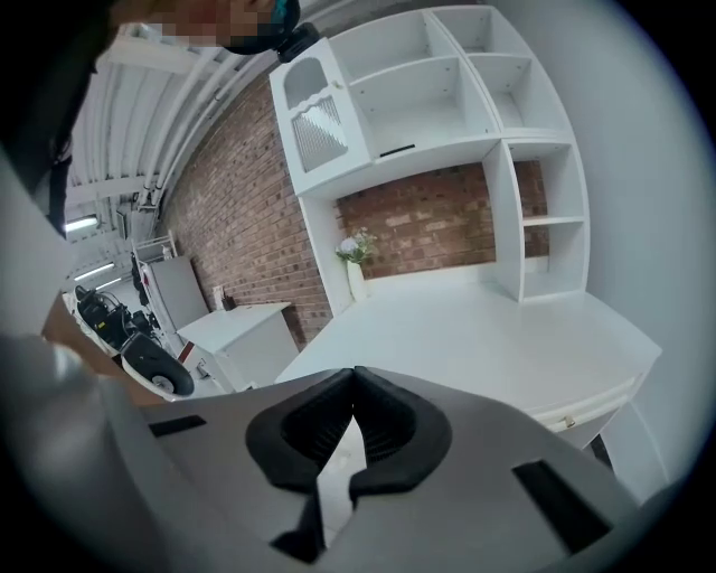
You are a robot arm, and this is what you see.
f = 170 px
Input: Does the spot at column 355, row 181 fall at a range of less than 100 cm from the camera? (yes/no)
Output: yes
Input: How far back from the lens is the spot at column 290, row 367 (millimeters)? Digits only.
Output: 440
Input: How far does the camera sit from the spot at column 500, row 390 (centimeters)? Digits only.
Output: 21.9
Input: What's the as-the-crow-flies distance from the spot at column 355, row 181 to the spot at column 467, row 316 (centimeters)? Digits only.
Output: 59.9
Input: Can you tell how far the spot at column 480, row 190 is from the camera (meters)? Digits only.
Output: 0.585
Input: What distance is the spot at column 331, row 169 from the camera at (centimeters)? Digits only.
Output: 47.7
